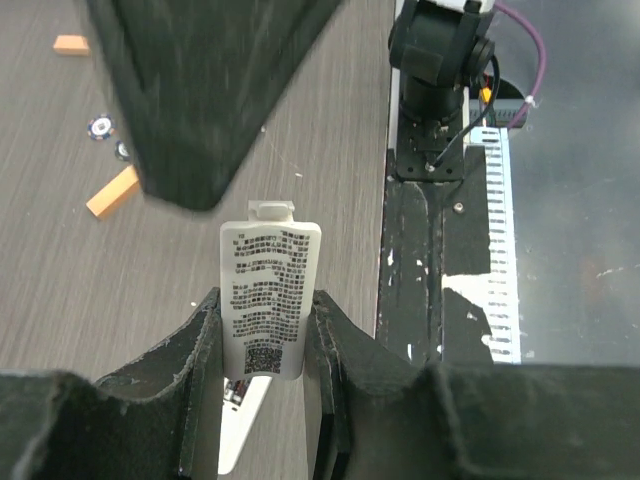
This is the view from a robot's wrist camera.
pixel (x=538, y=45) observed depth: 0.520m
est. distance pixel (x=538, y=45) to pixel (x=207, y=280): 0.463m
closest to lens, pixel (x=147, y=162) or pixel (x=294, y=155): pixel (x=147, y=162)
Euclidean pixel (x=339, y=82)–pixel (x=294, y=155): 0.117m
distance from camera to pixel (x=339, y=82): 0.545m
